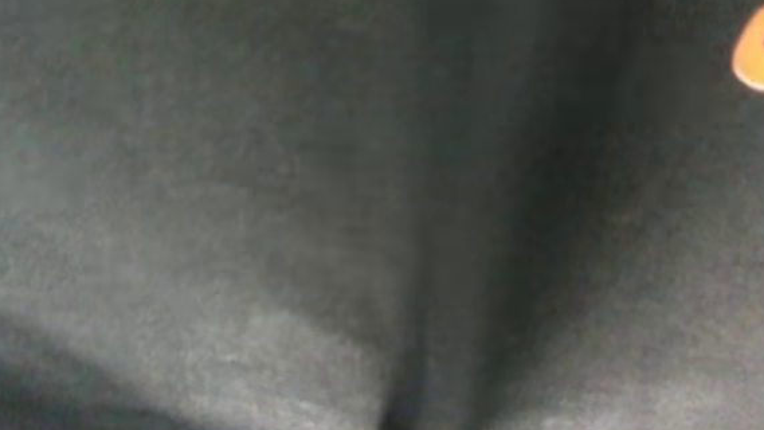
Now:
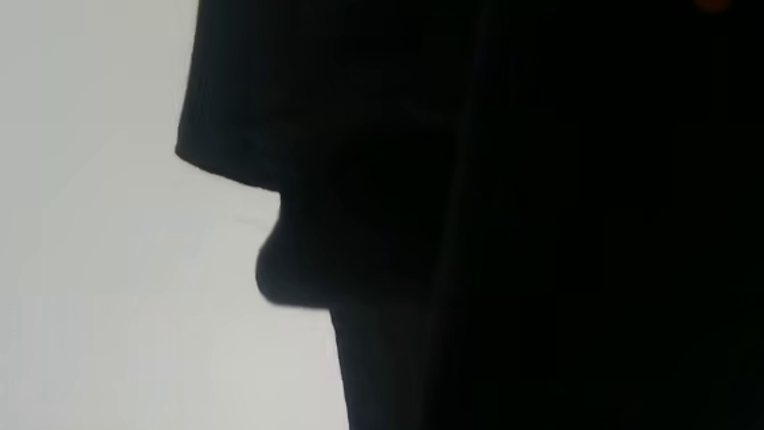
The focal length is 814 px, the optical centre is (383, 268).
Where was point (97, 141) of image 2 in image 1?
out of view
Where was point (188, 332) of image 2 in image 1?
out of view
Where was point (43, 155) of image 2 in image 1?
out of view
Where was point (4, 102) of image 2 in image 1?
out of view
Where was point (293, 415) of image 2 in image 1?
out of view
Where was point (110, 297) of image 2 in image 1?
out of view
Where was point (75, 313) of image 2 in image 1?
out of view
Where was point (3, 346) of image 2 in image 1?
out of view
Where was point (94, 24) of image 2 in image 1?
out of view
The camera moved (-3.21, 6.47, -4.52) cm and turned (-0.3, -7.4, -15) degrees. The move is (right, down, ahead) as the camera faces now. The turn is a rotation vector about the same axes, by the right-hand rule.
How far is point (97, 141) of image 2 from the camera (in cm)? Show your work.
Match in image 1: out of view, so can't triangulate
Depth by eye ≈ 19.5 cm
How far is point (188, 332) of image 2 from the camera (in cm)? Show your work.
Match in image 1: out of view, so can't triangulate
Depth by eye ≈ 21.9 cm
